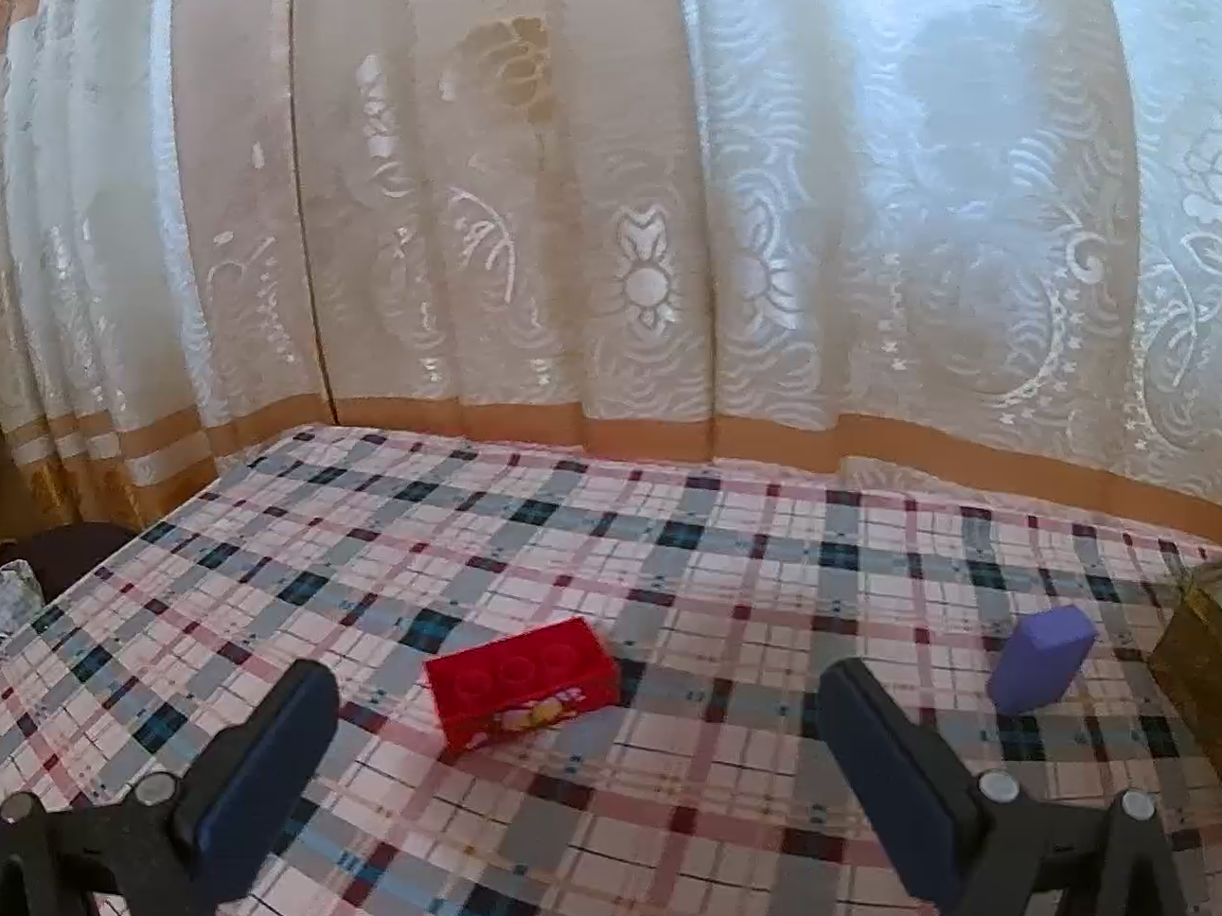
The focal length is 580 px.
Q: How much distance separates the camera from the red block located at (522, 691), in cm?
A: 18.9 centimetres.
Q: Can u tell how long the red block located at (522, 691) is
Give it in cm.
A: 6.5 centimetres.
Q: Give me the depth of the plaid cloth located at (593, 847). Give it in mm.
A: 154 millimetres.
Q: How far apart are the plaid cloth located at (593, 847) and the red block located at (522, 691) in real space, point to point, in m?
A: 0.059 metres.
